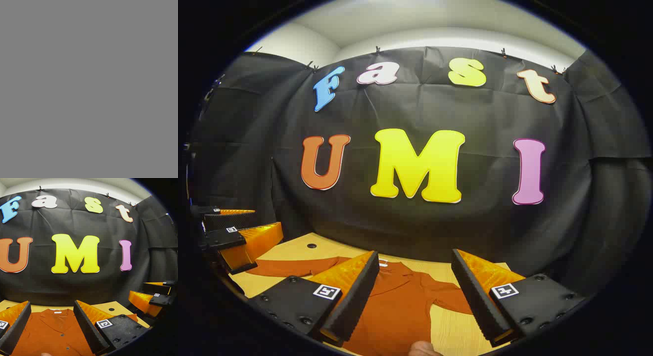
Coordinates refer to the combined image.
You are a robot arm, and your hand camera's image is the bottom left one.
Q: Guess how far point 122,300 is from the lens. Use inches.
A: roughly 30.3 inches
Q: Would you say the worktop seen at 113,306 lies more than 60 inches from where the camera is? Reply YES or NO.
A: NO
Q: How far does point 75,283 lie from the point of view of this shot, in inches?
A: roughly 23.9 inches
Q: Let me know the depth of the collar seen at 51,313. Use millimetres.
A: roughly 532 millimetres
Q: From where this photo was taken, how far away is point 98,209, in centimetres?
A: roughly 69.1 centimetres
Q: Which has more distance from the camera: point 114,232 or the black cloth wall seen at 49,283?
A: point 114,232
